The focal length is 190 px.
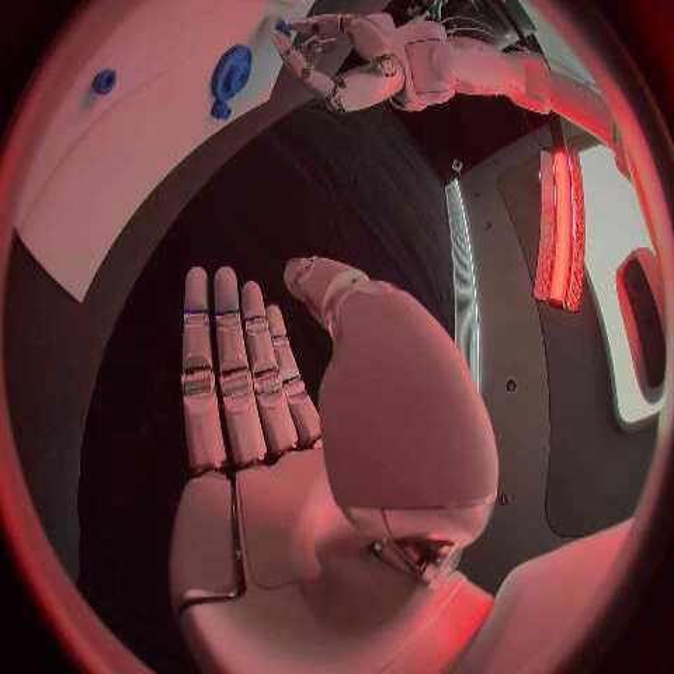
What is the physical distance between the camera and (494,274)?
1399 mm

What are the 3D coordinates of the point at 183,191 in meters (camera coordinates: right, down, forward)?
(-0.221, -0.172, 0.194)

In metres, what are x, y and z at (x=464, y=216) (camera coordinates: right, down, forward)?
(1.641, -1.200, 1.845)

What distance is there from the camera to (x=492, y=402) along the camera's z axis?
117.8 centimetres

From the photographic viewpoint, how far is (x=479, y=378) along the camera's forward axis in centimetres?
133.0

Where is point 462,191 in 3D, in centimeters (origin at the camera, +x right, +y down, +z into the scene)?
(175.6, -157.2, 190.9)

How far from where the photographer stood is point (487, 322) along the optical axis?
1.38m

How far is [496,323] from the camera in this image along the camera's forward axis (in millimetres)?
1307

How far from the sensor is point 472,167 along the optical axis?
5.899 ft

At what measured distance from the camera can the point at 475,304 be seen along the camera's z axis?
1.54 meters

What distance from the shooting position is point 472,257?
1.66m

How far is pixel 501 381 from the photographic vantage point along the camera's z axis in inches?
45.40
